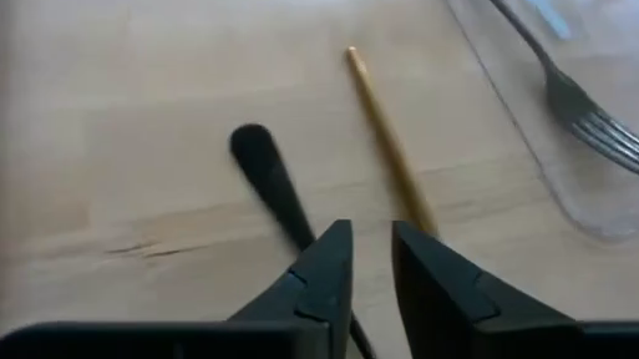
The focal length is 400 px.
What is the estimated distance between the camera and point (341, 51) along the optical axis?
0.183 metres

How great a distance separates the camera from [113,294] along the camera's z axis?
5.49 inches

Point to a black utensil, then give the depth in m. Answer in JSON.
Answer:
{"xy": [272, 178], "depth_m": 0.160}

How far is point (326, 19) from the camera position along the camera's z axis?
0.616ft

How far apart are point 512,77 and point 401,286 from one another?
5.72 inches

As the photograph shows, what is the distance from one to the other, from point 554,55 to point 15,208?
0.246m

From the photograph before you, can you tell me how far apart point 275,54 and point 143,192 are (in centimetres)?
8.0

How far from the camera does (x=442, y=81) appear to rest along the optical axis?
0.186 metres

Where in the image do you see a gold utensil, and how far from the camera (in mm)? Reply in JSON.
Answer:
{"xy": [389, 153], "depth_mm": 171}

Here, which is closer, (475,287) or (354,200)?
(475,287)

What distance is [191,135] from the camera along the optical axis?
161 millimetres

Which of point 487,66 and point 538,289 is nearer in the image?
point 538,289

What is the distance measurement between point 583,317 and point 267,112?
155 millimetres

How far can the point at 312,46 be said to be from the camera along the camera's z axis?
0.182 metres

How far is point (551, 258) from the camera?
0.165 metres

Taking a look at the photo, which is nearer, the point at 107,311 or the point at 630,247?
the point at 107,311

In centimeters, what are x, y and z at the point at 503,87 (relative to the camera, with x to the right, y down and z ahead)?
(8.9, -4.4, 19.0)

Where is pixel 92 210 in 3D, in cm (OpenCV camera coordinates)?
(-8.0, 1.1, 14.7)

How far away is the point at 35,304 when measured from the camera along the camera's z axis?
13.6 cm
